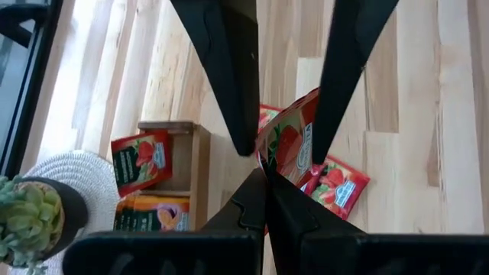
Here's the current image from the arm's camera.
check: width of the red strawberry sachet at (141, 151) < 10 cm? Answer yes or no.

Yes

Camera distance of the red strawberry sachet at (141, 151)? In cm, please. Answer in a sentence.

It's 28.7 cm away.

